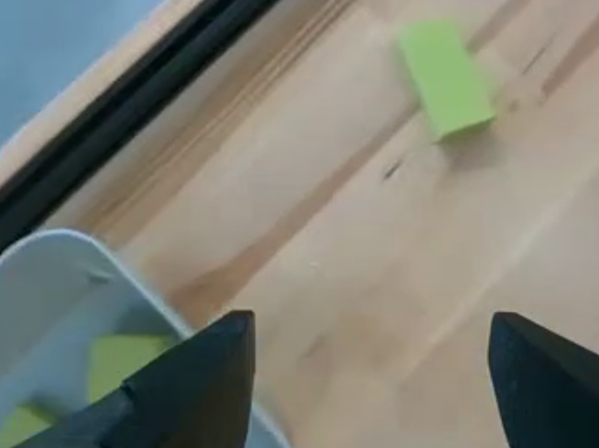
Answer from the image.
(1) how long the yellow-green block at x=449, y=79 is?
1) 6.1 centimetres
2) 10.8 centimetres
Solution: 1
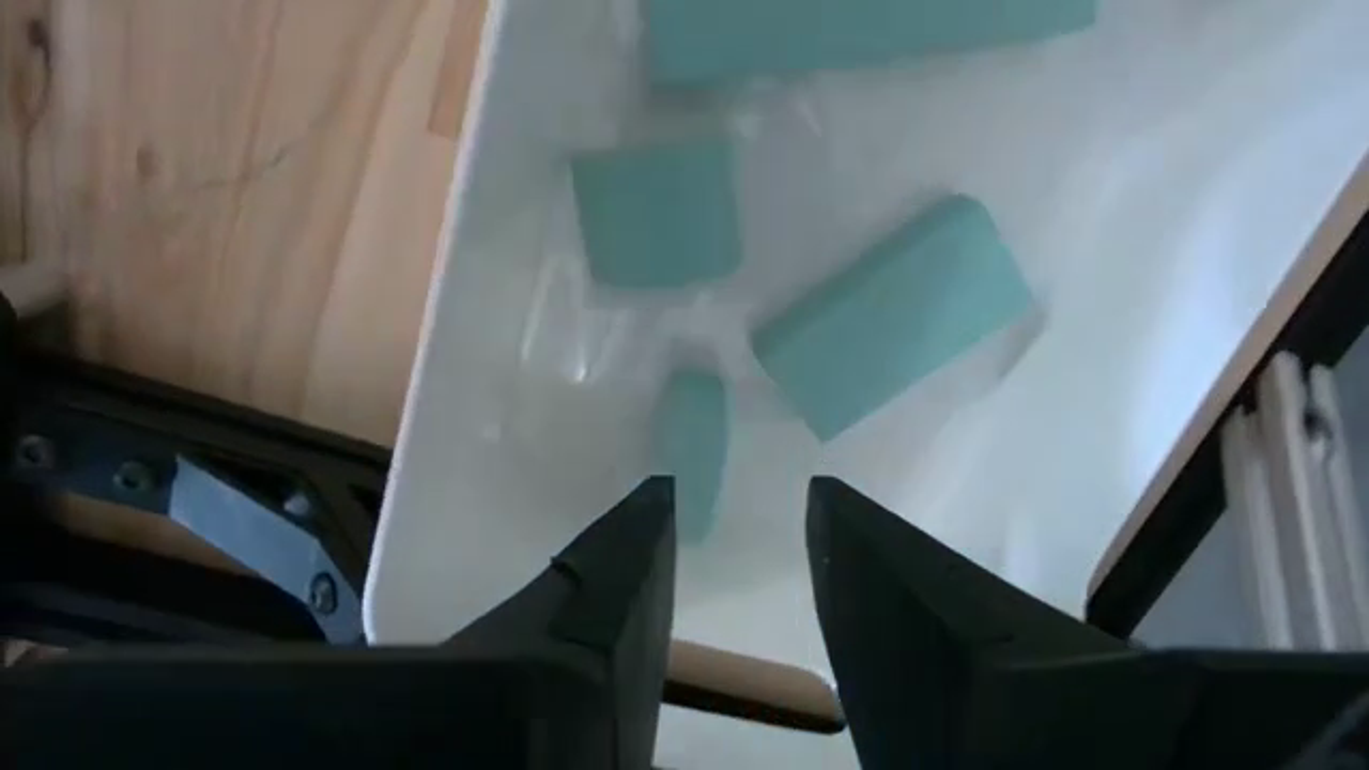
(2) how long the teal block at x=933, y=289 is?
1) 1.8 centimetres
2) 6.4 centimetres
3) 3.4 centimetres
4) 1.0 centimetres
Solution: 2
